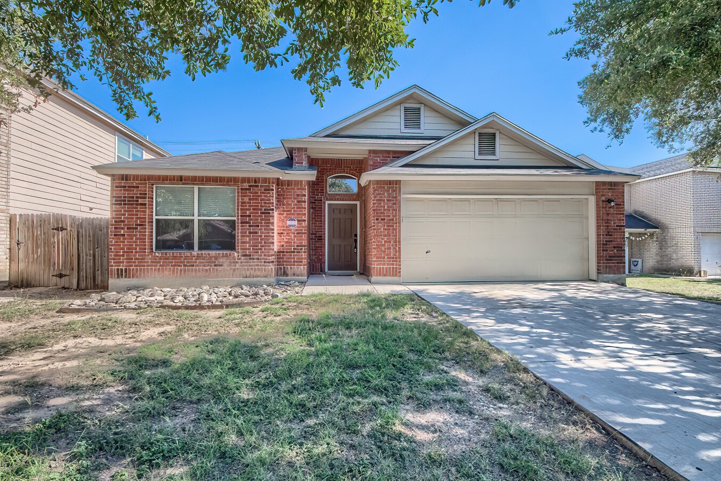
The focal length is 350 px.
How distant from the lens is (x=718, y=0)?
484 cm

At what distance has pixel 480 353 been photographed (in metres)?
4.00

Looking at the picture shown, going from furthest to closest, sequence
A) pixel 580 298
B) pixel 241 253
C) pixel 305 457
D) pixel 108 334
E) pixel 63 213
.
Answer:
pixel 63 213 > pixel 241 253 > pixel 580 298 > pixel 108 334 > pixel 305 457

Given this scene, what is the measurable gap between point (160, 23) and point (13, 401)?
17.0ft

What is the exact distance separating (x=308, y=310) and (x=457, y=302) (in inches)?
117

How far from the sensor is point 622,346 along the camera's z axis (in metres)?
4.31

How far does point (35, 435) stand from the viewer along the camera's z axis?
2.40 metres

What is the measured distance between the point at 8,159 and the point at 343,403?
42.5 ft

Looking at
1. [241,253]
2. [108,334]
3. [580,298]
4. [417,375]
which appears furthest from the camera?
[241,253]

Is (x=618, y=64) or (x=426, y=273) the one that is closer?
(x=618, y=64)

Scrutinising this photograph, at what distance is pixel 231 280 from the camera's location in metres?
9.11

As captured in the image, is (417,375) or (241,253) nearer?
(417,375)

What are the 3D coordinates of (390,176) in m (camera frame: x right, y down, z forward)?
(0.81, -1.72, 9.32)

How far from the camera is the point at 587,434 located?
2.47 metres

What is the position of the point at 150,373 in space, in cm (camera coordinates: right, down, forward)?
(-211, 133, 349)

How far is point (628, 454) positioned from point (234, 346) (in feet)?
12.6

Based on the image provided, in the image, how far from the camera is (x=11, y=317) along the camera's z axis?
599 cm

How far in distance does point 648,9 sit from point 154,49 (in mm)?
8299

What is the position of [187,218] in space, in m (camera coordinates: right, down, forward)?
(-4.50, -0.56, 9.08)

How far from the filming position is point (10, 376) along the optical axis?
11.4 feet

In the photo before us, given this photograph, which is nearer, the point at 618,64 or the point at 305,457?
the point at 305,457

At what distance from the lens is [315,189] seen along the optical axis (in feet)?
38.5

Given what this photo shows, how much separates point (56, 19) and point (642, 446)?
7846mm
